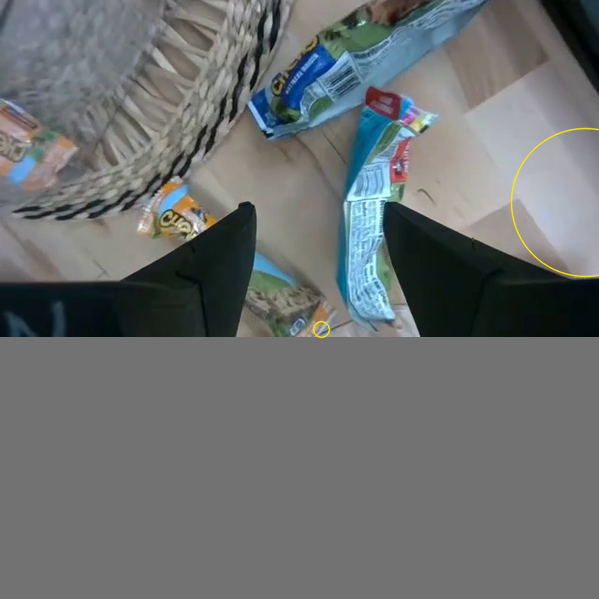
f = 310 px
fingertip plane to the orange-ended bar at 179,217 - 57 mm
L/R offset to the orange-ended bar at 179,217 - 78 mm to the left
